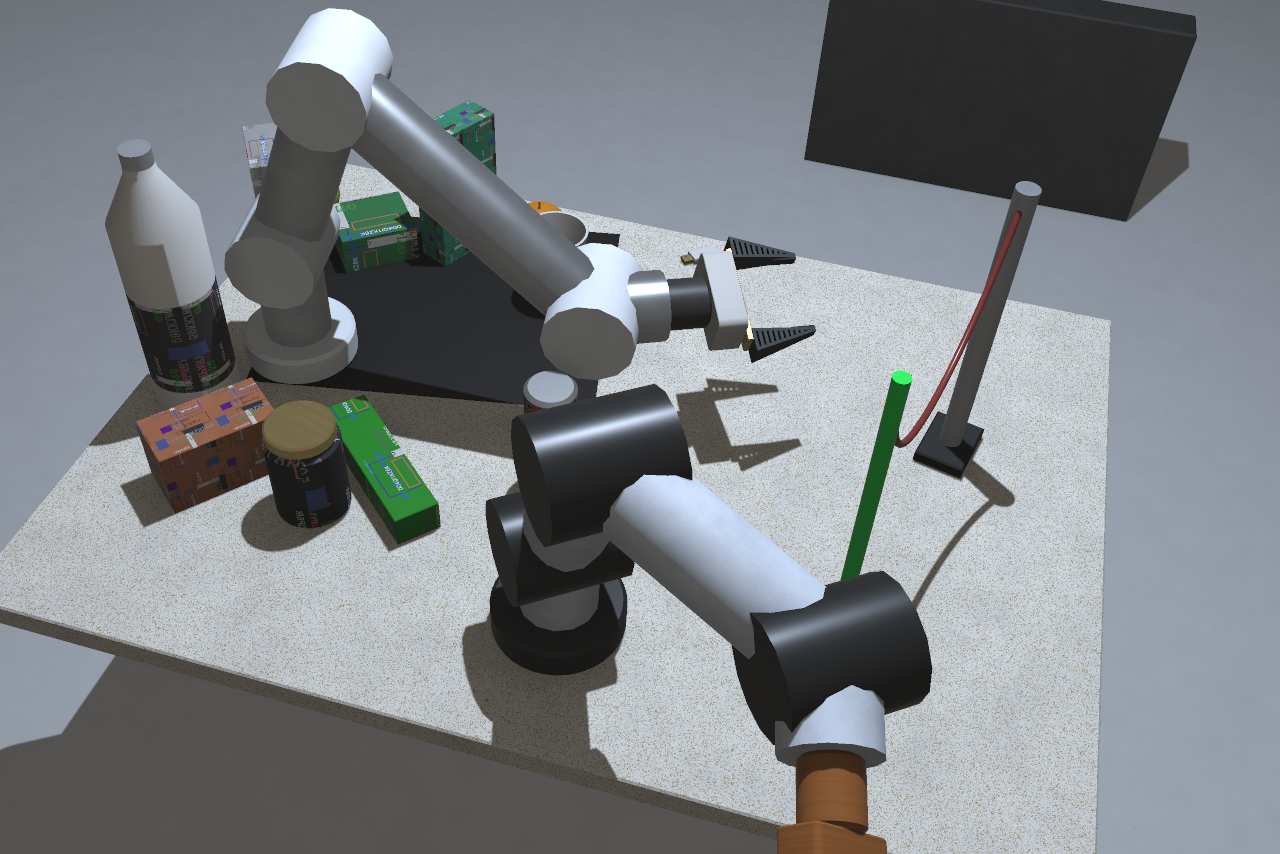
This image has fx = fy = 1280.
**Question:** So which is further, the bottle seen at (169, 281) or the spot at pixel (1171, 631)? Answer in a sentence.
**Answer:** Depth comparison of the bottle seen at (169, 281) and the spot at pixel (1171, 631): the farther is the spot at pixel (1171, 631).

**Question:** Give the depth of the spot at pixel (893, 190) relative to the camera. [m] Answer in a sentence.
**Answer:** Along the camera's viewing axis, the spot at pixel (893, 190) is 2.8m out.

**Question:** If I'm looking through this camera, how far away is the box seen at (385, 471), in m? Answer in a sentence.
**Answer:** The depth of the box seen at (385, 471) is 1.3m.

**Question:** What's the camera's distance to the spot at pixel (1265, 302), in m? Answer in a sentence.
**Answer:** In camera coordinates, the spot at pixel (1265, 302) has a depth of 2.6m.

**Question:** Is the spot at pixel (1040, 723) located more distant from the camera compared to the spot at pixel (194, 187)? (Y/N)
**Answer:** N

**Question:** what's the real distance the box seen at (385, 471) to the bottle seen at (169, 281)
[m] Answer in a sentence.
**Answer:** The 3D distance between the box seen at (385, 471) and the bottle seen at (169, 281) comes to 0.3m.

**Question:** Tell me the distance between the camera and the spot at pixel (582, 639). [m] Answer in a sentence.
**Answer:** Along the camera's viewing axis, the spot at pixel (582, 639) is 1.2m out.

**Question:** Say how far the spot at pixel (194, 187) is from the spot at pixel (1040, 723). [m] Answer in a sentence.
**Answer:** The distance of the spot at pixel (194, 187) from the spot at pixel (1040, 723) is about 2.2m.

